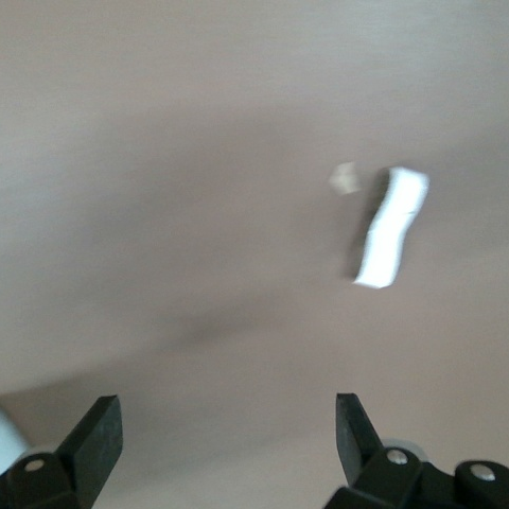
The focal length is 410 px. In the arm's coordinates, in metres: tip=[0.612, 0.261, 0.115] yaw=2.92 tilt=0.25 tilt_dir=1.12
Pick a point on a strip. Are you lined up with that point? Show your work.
Strip: at (392, 227)
Where the gripper would land: (248, 283)
Error right in the image ≈ 0.090 m
Error up in the image ≈ 0.040 m
Image right, in the arm's axes = (cos(yaw), sin(yaw)) = (cos(2.92), sin(2.92)) = (-0.976, 0.220)
Image up, in the arm's axes = (-sin(yaw), cos(yaw)) = (-0.220, -0.976)
Move = error right × image right + error up × image up = 0.090 × (-0.976, 0.220) + 0.040 × (-0.220, -0.976) = (-0.097, -0.019) m
New position = tip + move = (0.612, 0.261) + (-0.097, -0.019) = (0.515, 0.242) m
Length of the move = √((-0.097)² + (-0.019)²) = 0.099 m
Lined up (within 0.02 m)? 0.099 ≥ 0.02, so no
